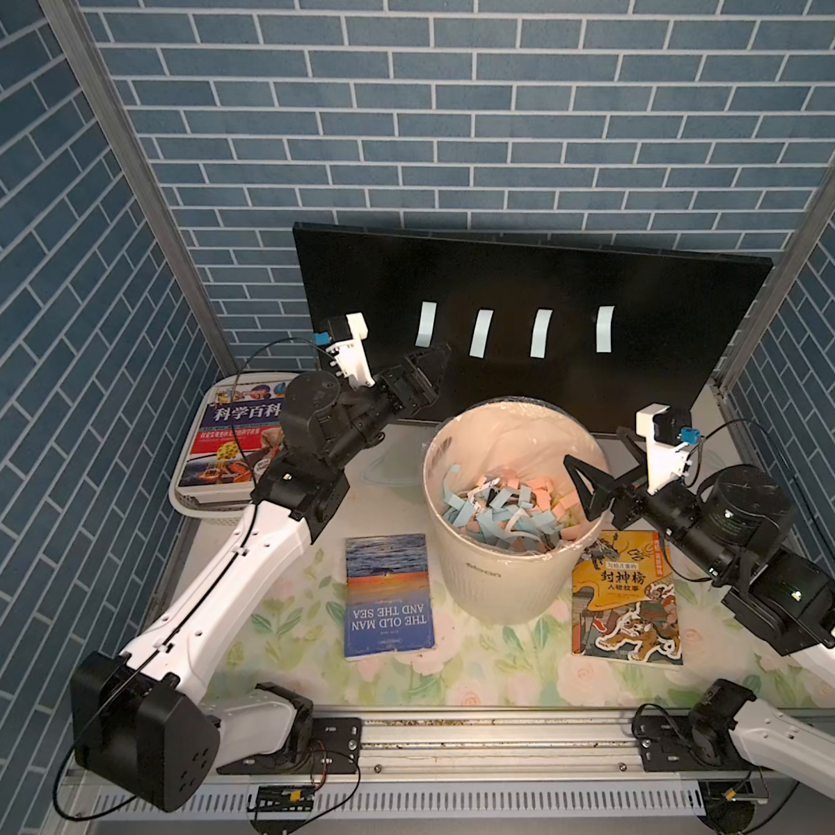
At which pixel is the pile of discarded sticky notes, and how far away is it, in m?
(506, 512), 0.857 m
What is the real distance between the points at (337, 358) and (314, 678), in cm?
52.8
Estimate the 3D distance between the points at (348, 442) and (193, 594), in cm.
22.2
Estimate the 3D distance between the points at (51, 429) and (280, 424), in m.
0.425
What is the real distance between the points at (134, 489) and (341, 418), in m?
0.556
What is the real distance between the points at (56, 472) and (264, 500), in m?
0.399
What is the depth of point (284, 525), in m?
0.505
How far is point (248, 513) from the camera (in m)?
0.511
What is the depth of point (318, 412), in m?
0.509
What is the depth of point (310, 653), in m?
0.837
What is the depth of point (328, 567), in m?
0.927
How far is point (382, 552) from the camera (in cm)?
93.6
